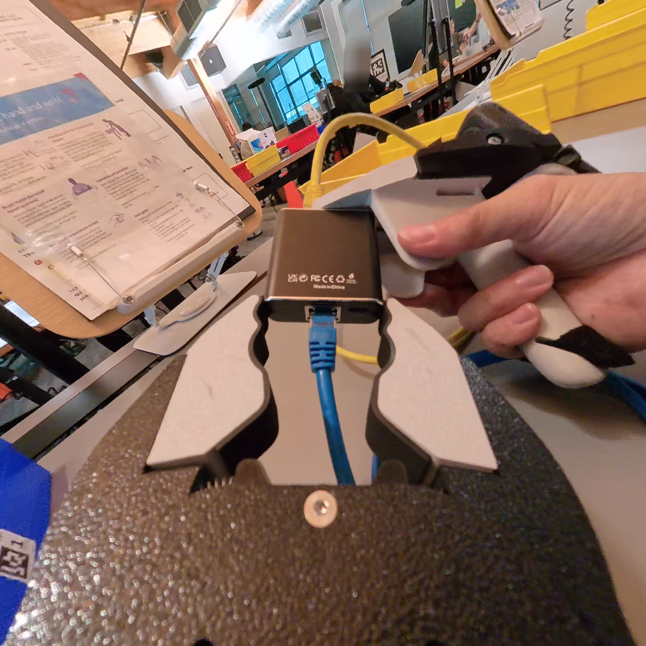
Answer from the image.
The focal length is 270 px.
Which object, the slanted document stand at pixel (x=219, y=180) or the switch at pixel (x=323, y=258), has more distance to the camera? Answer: The slanted document stand
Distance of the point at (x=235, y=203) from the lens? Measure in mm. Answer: ~445 millimeters
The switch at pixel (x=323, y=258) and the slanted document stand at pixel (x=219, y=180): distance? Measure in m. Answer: ~0.418 meters
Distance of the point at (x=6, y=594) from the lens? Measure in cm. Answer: ~17.5 centimeters
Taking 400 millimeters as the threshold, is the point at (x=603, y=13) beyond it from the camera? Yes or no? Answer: Yes
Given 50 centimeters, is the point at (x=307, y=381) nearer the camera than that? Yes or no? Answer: Yes
